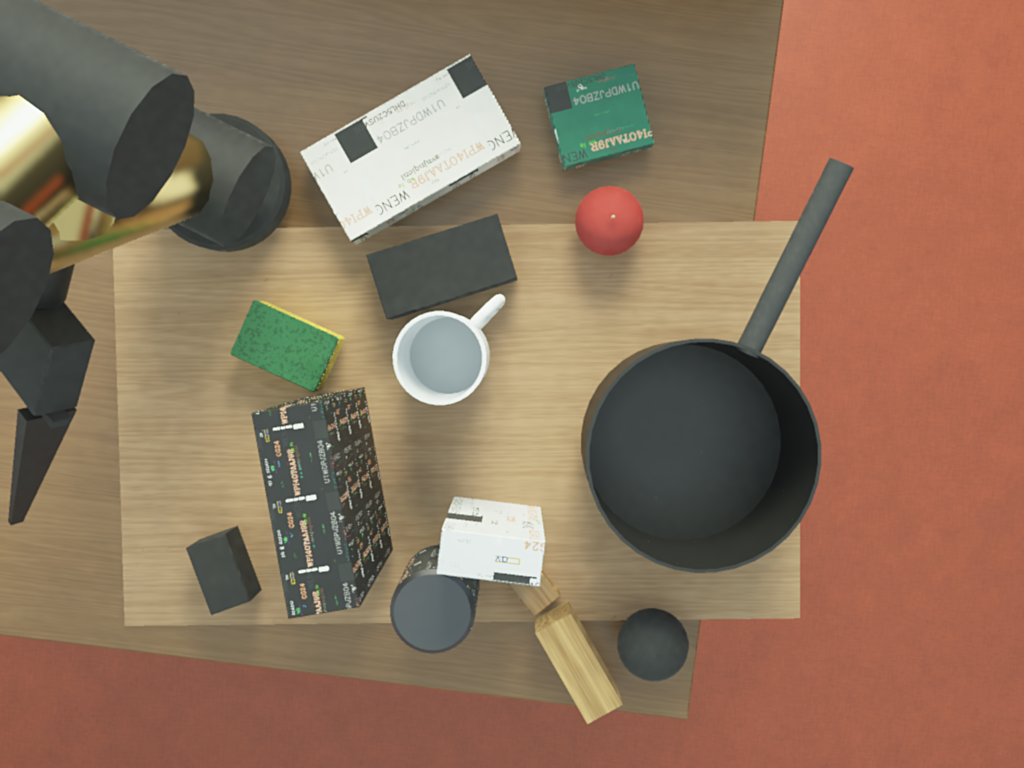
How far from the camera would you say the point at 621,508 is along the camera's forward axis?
3.198 feet

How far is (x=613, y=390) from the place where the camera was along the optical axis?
969 mm

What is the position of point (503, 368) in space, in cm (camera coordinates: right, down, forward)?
(-0.8, -1.5, 97.3)

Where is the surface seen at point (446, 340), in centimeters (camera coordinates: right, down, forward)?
(-6.2, -4.1, 96.8)

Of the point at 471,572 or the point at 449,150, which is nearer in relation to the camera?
the point at 471,572

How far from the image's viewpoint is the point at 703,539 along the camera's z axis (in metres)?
0.968

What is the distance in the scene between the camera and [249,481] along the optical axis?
3.212ft

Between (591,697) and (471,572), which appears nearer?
(471,572)

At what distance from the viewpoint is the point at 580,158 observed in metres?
0.937

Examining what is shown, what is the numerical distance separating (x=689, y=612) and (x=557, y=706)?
0.696 m

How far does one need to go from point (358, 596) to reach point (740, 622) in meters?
0.978

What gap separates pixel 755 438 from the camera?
3.186 feet

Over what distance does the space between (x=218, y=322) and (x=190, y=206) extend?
198 mm

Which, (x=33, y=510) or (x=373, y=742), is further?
(x=373, y=742)

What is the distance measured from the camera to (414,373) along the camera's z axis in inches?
38.17

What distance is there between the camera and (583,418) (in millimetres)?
974

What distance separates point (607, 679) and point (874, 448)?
0.823m
